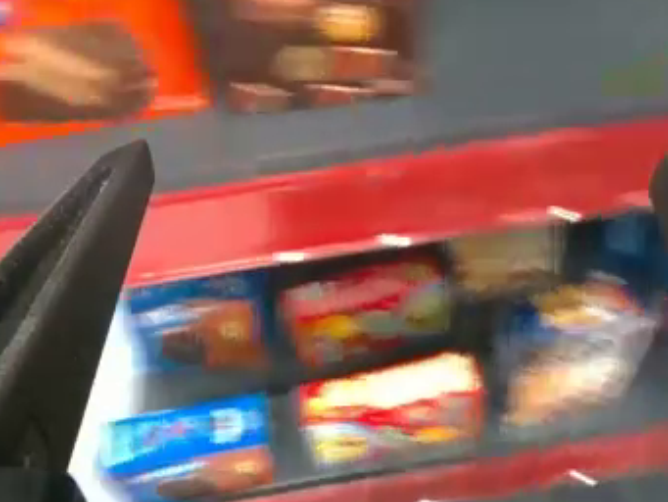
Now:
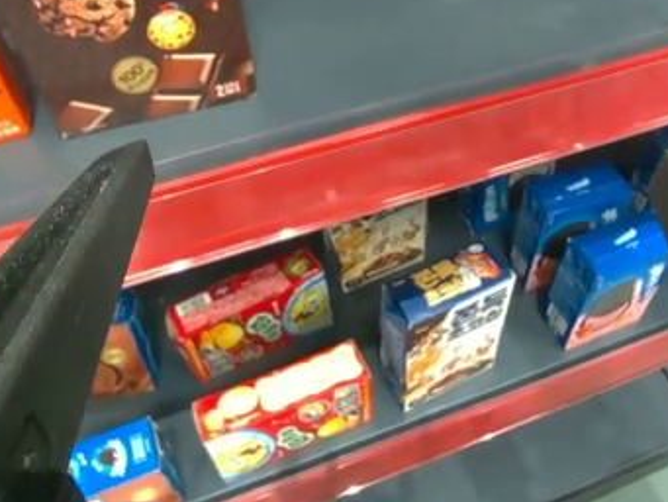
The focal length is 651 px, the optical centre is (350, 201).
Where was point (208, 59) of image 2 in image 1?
[375, 54]
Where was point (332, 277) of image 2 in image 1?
[453, 286]
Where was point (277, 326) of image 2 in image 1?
[391, 326]
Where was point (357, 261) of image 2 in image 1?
[484, 274]
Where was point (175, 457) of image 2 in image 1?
[279, 435]
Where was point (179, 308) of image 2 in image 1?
[292, 294]
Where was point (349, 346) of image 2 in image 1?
[464, 357]
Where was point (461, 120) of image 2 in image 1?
[630, 146]
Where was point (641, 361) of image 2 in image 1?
out of view
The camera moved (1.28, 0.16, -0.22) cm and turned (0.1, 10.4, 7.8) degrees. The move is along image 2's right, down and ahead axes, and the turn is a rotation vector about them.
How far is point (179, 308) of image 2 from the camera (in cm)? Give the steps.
In image 1: (292, 294)
Lens distortion: small
With the camera's turn undone = (292, 294) rotated by (-0.1, -10.4, -7.8) degrees = (184, 314)
Parallax in y = 314 - 308 = 6 px, too small to triangulate
Depth ≈ 56.8 cm
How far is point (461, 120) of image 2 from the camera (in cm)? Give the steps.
In image 1: (630, 146)
Lens distortion: small
With the camera's turn undone = (630, 146) rotated by (-0.1, -10.4, -7.8) degrees = (490, 123)
Parallax in x = 490 - 461 = 29 px
Pixels from centre = 490 - 350 = 140 px
Depth = (focal length · move right - pixels from centre · move ahead) / parallax = (651 · 1.28 - 140 · (-0.22)) / 29 = (833.28 - (-30.8)) / 29 = 864.08 / 29 = 29.8 cm
